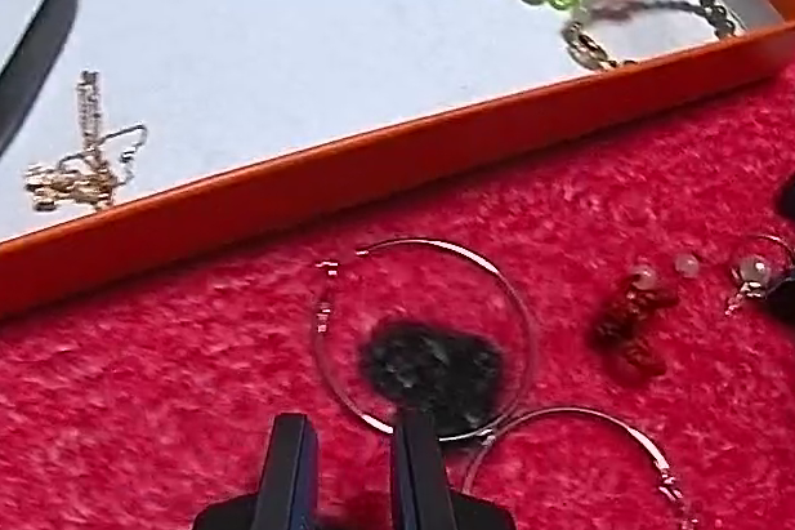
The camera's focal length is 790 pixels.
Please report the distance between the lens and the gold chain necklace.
Roughly 0.179 m.
